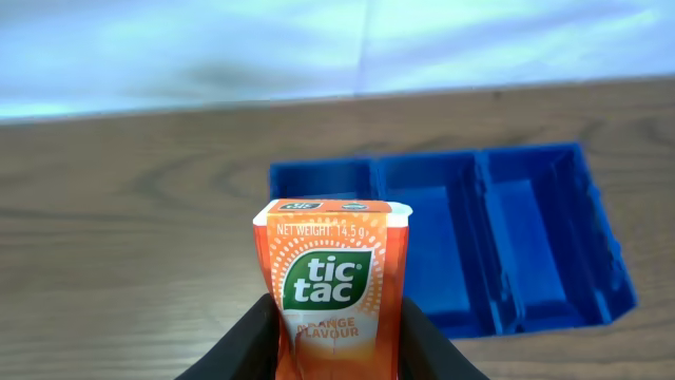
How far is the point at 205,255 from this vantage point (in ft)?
1.19

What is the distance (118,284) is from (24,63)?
0.23 metres

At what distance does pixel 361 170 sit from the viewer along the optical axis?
0.33 metres

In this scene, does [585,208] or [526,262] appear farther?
[526,262]

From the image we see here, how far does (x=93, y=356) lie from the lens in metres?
0.33

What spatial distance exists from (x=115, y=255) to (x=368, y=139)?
310 mm

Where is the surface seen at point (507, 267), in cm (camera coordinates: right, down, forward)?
(14.9, 6.4, 28.4)

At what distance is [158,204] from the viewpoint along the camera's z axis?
15.03 inches

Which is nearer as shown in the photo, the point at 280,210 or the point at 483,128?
the point at 280,210

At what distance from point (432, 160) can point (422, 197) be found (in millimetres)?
70

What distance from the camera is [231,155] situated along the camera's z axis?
40.4 cm

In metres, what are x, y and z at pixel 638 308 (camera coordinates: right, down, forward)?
(0.320, 0.122, 0.352)

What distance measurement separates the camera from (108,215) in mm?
376

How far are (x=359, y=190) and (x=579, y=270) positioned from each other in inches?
8.91

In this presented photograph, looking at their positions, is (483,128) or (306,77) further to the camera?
(483,128)

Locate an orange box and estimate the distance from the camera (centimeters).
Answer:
[336, 277], 8.0 centimeters

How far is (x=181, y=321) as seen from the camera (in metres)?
0.34

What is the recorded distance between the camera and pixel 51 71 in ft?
1.11
